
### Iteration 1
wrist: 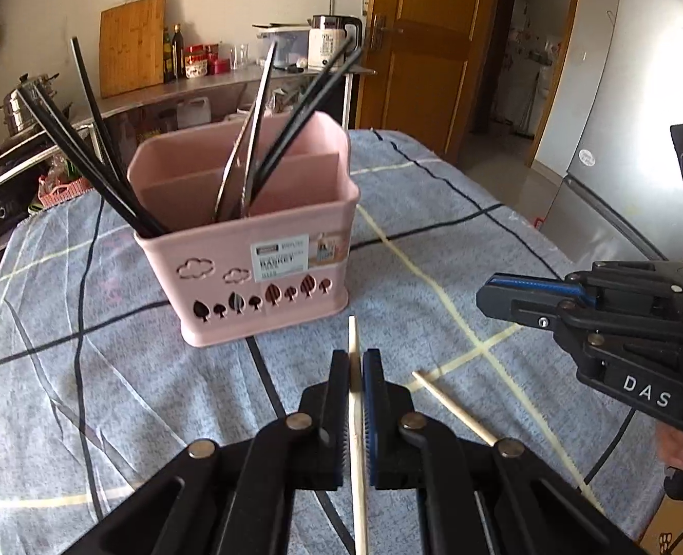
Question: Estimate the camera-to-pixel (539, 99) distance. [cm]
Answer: 285.9 centimetres

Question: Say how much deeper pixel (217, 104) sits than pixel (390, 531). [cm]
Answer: 112.2 centimetres


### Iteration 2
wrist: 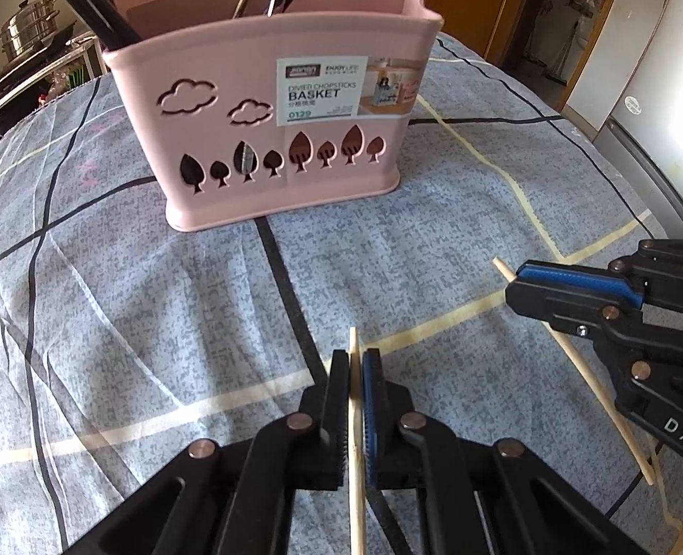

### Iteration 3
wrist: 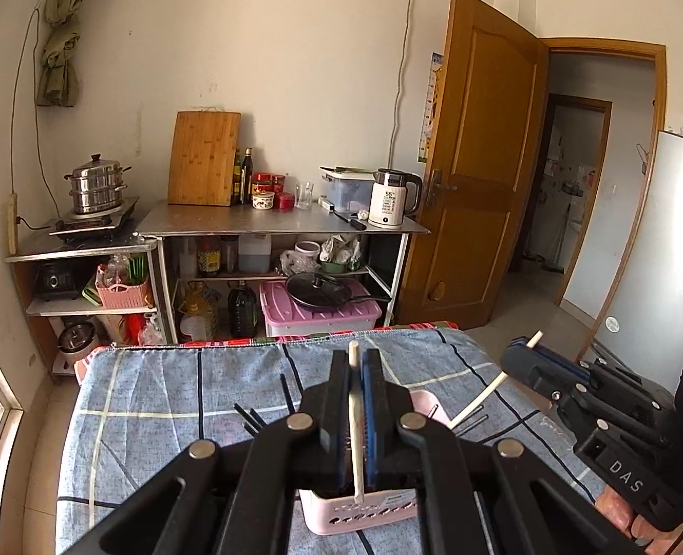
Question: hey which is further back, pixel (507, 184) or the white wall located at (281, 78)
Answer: Pixel (507, 184)

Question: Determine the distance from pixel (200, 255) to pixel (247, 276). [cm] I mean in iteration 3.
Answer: 25.4 centimetres

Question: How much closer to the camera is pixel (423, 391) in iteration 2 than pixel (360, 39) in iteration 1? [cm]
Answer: 85.6 centimetres

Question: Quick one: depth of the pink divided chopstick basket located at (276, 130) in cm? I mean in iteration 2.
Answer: 13.4 centimetres

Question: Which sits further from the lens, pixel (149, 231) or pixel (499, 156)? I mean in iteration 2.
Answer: Pixel (499, 156)

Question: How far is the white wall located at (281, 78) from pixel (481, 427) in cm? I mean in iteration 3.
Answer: 155.4 centimetres

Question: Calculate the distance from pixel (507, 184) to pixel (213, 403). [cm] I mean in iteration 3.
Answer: 176.5 centimetres

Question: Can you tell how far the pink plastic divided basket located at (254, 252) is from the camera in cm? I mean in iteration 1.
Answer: 19.7 centimetres

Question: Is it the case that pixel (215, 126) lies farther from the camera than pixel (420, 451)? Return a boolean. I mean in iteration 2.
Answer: True

